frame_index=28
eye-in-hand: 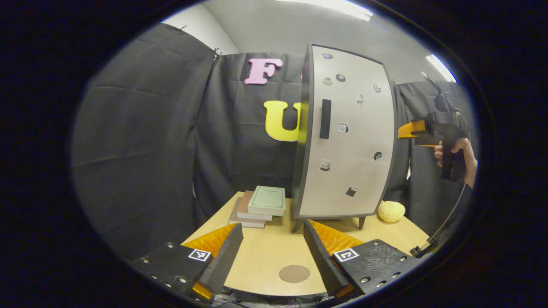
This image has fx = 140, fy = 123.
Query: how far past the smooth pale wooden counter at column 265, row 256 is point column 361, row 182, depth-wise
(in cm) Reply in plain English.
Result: Just about 7.7 cm.
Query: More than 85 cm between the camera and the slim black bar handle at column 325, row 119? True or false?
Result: False.
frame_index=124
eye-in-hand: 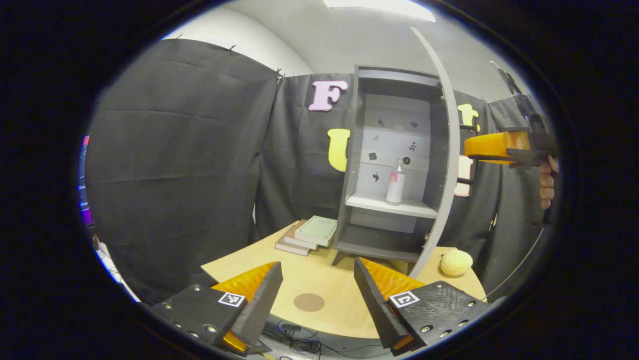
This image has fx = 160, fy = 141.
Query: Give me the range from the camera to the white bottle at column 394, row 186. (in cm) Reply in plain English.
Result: Approximately 59.3 cm.
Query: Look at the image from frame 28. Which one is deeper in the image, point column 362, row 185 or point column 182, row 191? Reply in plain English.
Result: I'd go with point column 182, row 191.
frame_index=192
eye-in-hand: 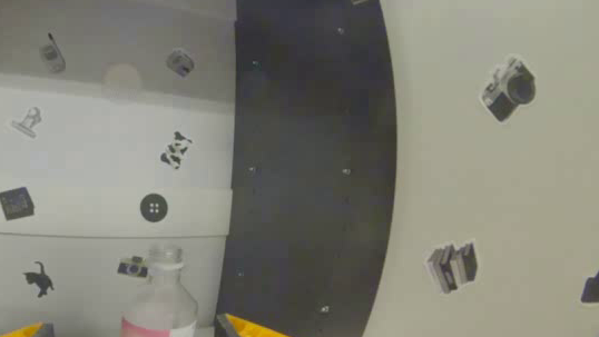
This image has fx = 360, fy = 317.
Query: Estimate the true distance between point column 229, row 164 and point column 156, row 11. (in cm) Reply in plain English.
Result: roughly 28.4 cm
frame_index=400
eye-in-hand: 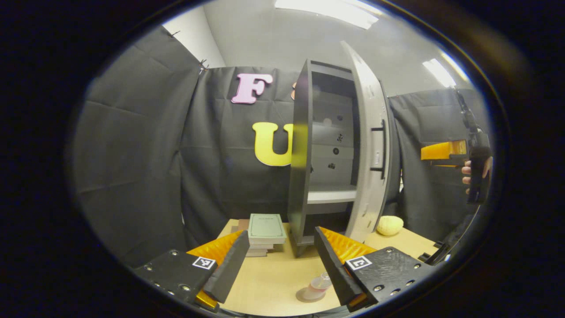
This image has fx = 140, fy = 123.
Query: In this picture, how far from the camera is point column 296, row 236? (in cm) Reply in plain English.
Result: It's about 50.2 cm away.
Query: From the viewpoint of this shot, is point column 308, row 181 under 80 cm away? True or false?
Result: True.
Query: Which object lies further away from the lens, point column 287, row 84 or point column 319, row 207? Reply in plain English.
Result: Looks like point column 287, row 84.
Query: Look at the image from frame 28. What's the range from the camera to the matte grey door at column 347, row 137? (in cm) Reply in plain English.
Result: About 43.1 cm from the camera.
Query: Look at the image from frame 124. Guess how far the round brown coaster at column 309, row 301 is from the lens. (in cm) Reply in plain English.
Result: Roughly 39.8 cm.
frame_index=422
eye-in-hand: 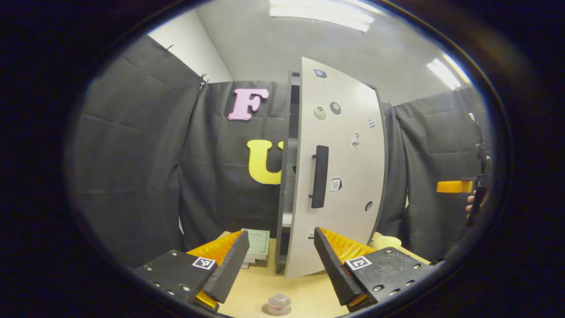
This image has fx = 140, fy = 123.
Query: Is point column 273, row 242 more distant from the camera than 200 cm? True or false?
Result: False.
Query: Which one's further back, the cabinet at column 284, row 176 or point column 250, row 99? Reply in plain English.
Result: It would be point column 250, row 99.
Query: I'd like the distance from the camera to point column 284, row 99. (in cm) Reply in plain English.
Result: 103.1 cm, roughly.
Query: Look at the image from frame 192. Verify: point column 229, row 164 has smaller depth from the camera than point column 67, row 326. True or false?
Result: False.
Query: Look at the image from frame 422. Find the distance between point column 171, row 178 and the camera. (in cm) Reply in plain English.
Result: 73.4 cm or so.
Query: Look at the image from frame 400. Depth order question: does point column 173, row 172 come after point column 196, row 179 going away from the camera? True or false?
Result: False.
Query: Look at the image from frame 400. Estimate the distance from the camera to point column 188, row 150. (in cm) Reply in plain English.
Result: It's roughly 80.1 cm from the lens.
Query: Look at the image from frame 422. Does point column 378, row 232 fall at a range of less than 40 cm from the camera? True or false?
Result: False.
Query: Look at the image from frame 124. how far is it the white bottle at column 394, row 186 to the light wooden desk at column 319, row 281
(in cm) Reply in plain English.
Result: 52.7 cm or so.
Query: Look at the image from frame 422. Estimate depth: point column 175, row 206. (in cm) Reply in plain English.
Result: The camera is 72.1 cm from point column 175, row 206.
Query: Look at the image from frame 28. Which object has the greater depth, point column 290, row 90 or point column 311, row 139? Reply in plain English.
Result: Point column 290, row 90 is farther.
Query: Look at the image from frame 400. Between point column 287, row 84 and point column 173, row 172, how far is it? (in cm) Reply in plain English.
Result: I get 110.9 cm.
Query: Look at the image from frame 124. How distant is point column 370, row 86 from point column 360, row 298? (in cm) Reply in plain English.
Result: I'd say 104.5 cm.
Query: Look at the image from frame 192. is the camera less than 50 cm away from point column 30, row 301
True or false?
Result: True.
